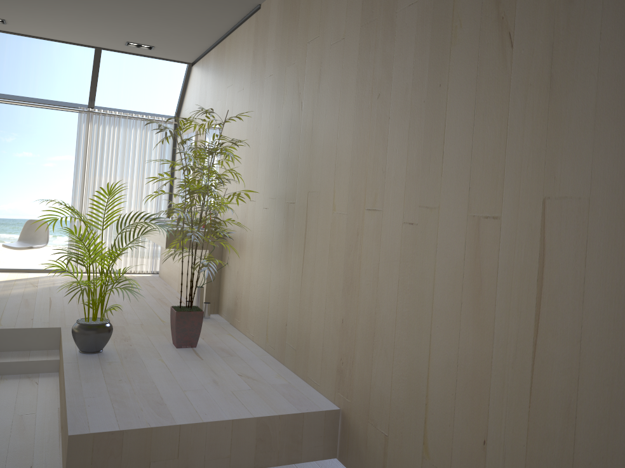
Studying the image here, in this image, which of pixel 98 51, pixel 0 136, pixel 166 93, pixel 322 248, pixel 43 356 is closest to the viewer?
pixel 322 248

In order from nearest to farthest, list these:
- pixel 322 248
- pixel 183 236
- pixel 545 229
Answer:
pixel 545 229 → pixel 322 248 → pixel 183 236

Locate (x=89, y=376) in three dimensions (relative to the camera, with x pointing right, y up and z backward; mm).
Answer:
(-1295, -824, -3316)

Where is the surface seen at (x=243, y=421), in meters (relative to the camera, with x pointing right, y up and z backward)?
(-0.34, -0.93, -2.87)

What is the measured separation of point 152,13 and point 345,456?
416 centimetres

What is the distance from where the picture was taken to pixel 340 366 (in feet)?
10.2

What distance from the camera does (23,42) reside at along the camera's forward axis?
1563cm

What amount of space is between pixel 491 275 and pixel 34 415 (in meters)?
2.77

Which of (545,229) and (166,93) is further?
(166,93)

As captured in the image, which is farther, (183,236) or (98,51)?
(98,51)

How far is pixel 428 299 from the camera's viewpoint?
2.44 m

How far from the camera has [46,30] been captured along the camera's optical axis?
591cm

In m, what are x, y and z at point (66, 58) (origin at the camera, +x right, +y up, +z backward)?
(-7.20, 5.13, -16.11)

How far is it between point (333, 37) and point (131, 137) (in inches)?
180

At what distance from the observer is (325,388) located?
10.7 ft

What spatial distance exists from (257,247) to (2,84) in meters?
14.4

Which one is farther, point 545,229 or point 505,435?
point 505,435

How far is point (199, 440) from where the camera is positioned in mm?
2776

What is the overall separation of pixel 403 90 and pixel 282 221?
5.18 feet

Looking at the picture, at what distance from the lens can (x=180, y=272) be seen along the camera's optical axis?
6.26 metres

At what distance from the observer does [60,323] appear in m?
4.53

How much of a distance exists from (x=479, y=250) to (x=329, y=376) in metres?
1.42

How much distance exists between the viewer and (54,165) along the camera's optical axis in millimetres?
16241
